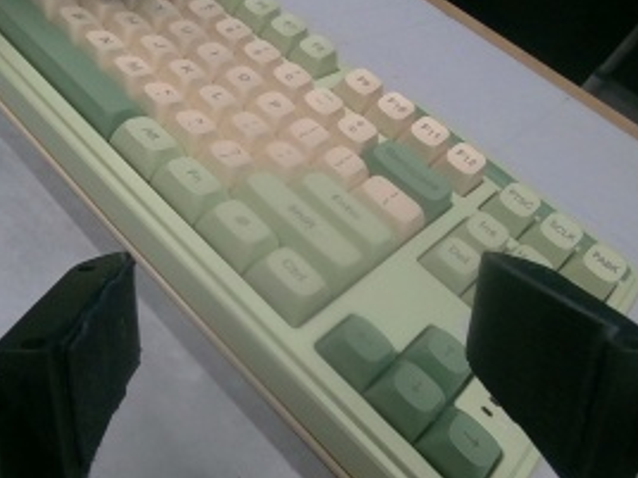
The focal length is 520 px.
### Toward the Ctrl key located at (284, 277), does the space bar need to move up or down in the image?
down

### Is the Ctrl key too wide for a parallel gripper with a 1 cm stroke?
yes

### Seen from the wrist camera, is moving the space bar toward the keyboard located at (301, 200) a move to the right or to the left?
right

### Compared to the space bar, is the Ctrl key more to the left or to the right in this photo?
right

